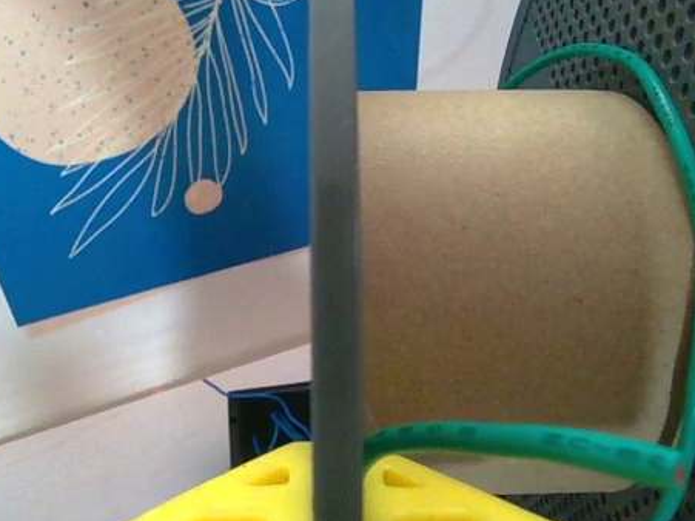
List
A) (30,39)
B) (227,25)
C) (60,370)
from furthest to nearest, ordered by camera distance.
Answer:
(60,370) → (227,25) → (30,39)

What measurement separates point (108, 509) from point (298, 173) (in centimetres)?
35.8

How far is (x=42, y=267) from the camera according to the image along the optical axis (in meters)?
0.528

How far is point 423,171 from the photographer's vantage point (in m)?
0.104

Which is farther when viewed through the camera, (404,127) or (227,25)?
(227,25)

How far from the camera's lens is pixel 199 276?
61.1 cm

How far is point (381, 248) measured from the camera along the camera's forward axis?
100mm

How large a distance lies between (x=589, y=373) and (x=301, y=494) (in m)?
0.055

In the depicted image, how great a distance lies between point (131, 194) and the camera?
53.1cm

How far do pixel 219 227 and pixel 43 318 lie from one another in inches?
7.22

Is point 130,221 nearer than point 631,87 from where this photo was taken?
No

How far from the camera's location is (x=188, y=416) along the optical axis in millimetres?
624

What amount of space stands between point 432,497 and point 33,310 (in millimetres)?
557

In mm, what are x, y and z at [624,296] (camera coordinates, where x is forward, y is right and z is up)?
(102, 46, -6)

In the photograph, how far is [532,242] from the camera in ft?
0.333

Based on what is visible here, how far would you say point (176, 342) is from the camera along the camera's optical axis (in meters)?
0.641

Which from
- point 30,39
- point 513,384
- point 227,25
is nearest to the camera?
point 513,384

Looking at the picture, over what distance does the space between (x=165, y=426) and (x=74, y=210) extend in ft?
0.788

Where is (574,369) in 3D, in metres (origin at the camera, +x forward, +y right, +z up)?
(0.103, 0.038, -0.018)

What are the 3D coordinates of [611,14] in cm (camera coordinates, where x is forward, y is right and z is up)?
(13.3, 5.7, 5.4)

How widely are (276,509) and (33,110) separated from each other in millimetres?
474

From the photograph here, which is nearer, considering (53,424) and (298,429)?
(298,429)

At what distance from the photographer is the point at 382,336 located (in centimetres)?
9.8
